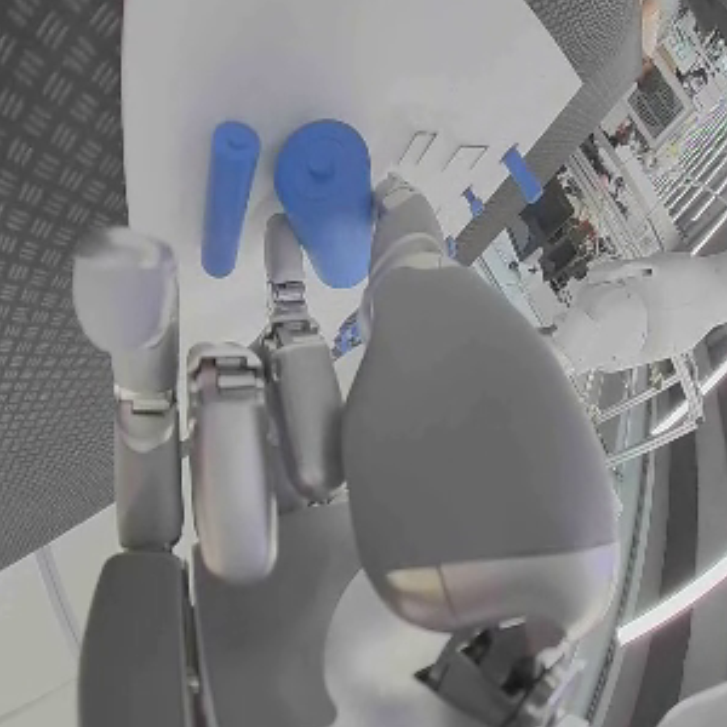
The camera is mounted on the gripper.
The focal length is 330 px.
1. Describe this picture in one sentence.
A grey robotic hand reaches over a white surface toward two blue cylindrical objects, with a cluttered workspace in the background.
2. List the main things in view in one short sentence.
There is a grey robotic hand, blue cylindrical objects, a white board with rectangular slots, a dark textured surface and a cluttered background.
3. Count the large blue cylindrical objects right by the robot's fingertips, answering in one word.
Two
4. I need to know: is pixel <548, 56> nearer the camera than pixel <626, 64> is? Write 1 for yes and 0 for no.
1
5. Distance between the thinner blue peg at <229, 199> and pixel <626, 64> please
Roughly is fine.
53 cm
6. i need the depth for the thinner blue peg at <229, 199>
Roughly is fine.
8 cm
